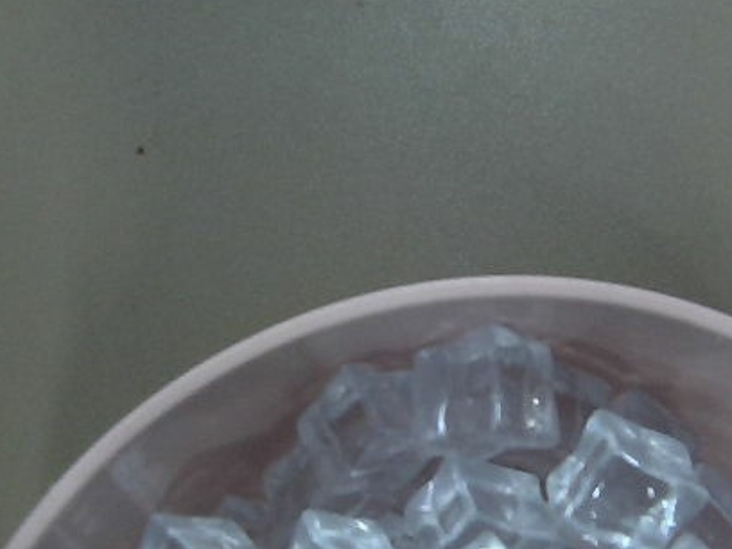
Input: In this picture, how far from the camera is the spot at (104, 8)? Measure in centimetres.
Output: Around 24.7 cm.
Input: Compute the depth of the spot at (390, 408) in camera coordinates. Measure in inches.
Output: I'd estimate 6.7 in.
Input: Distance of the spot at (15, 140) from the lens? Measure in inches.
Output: The depth is 9.6 in.
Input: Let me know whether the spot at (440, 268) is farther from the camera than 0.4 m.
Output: Nope
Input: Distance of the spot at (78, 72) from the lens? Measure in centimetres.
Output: I'd estimate 24.6 cm.
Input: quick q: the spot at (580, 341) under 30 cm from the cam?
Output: Yep
